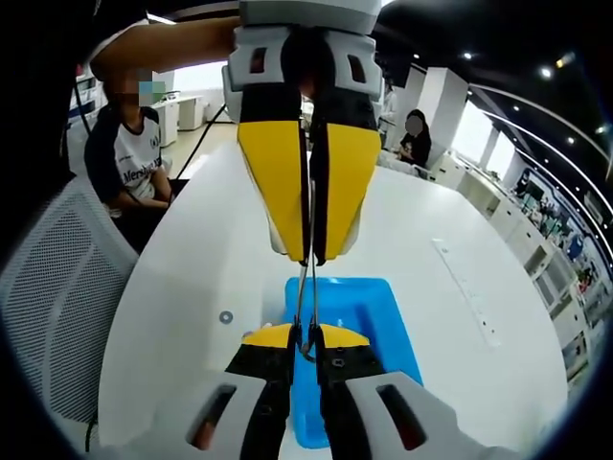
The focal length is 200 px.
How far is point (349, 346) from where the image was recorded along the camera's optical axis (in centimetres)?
8.0

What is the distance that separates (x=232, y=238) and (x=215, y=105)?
14.810ft

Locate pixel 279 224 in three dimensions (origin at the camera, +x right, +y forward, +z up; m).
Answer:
(-0.009, 0.062, 0.003)

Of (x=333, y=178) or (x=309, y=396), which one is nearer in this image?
(x=333, y=178)

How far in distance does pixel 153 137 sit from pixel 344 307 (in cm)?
90.4

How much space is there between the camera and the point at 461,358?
0.197m

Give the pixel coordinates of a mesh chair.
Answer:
[57, 287]

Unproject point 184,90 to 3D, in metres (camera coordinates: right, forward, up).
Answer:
(-2.716, 2.961, 3.143)

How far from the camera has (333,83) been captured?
0.222ft

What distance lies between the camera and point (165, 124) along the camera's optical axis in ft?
7.088

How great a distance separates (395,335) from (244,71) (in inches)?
9.75

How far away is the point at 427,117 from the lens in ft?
10.125

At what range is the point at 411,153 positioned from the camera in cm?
188.6

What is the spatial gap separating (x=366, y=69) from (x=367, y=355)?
0.130 meters

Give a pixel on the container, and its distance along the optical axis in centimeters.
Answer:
(369, 327), 22.5 centimeters

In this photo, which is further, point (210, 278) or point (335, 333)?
point (210, 278)

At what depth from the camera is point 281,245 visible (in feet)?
0.210

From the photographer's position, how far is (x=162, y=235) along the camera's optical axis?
26.8 cm

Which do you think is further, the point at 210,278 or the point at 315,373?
the point at 210,278
